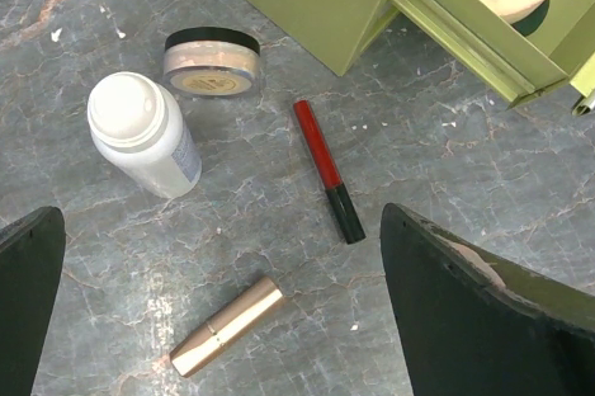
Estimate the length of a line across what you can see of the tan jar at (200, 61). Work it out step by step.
True size: about 6.0 cm
Opposite edges: (163, 61), (260, 61)
Size in the image = 260 - 163 = 97 px
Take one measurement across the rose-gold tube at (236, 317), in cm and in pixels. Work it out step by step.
True size: about 7.9 cm
Opposite edges: (175, 368), (276, 285)
Size in the image = sqrt((276 - 175)^2 + (368 - 285)^2) = 131 px
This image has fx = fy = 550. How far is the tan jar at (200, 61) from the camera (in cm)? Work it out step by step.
Depth = focal length * true size / size in the image = 550 * 6.0 / 97 = 34.0 cm
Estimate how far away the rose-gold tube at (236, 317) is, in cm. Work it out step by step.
Depth = focal length * true size / size in the image = 550 * 7.9 / 131 = 33.2 cm
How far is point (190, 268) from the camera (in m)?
0.361
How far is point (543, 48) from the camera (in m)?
0.305
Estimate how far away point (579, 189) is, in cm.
36.3
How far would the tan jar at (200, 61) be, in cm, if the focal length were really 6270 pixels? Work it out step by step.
Depth = focal length * true size / size in the image = 6270 * 6.0 / 97 = 387.8 cm
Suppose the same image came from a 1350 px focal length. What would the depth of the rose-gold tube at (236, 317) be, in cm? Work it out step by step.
Depth = focal length * true size / size in the image = 1350 * 7.9 / 131 = 81.4 cm
